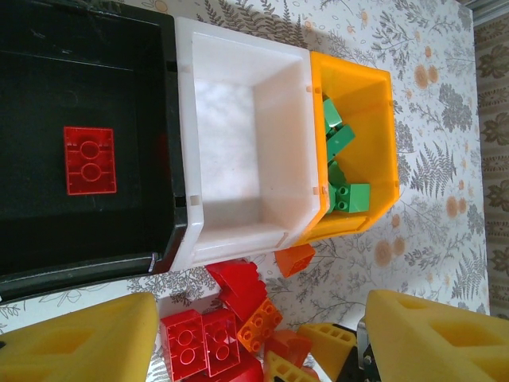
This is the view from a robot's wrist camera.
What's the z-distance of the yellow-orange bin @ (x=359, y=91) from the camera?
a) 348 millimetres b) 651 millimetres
a) 348 millimetres
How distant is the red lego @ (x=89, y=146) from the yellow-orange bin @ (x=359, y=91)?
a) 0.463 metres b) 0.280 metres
b) 0.280 metres
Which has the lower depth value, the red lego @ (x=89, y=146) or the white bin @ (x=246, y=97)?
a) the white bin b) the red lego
b) the red lego
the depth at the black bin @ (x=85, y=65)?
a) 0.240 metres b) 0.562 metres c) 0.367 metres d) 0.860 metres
a) 0.240 metres
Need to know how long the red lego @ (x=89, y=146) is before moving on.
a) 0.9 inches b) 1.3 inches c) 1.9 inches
c) 1.9 inches
